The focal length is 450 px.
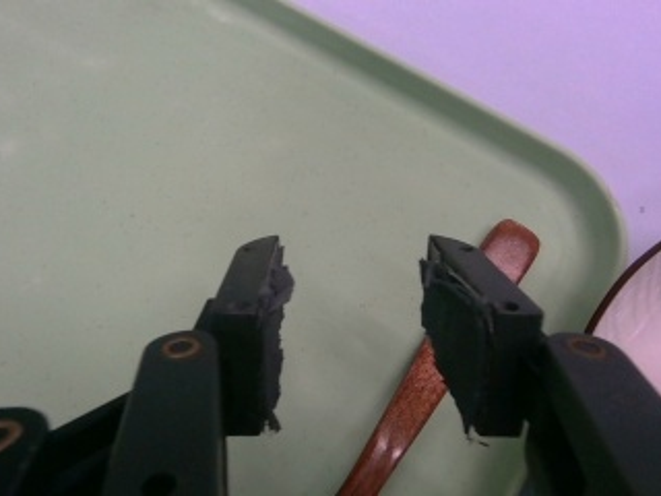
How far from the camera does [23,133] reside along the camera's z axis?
168 millimetres

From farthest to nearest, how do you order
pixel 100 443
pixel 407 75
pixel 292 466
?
pixel 407 75 → pixel 292 466 → pixel 100 443

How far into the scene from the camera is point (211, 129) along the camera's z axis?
17.0 centimetres

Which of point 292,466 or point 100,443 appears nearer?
point 100,443

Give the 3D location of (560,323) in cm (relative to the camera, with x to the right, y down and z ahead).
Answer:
(7.3, 2.4, 14.4)

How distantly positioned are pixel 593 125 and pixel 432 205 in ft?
0.255

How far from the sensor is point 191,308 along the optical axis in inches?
5.70

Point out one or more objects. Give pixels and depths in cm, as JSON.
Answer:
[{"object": "brown wooden spoon", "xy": [416, 393], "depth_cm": 13.3}]

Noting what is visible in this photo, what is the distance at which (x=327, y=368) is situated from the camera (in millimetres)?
139

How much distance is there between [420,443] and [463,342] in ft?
0.212

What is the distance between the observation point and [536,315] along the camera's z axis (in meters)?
0.072

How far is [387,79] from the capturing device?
0.580ft

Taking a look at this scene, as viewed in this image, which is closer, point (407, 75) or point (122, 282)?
point (122, 282)

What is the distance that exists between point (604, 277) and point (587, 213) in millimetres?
25

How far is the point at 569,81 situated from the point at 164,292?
0.588ft

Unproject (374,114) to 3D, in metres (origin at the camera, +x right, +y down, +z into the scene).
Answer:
(0.017, -0.052, 0.174)

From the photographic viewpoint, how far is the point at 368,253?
0.504 ft

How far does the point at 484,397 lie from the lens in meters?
0.074
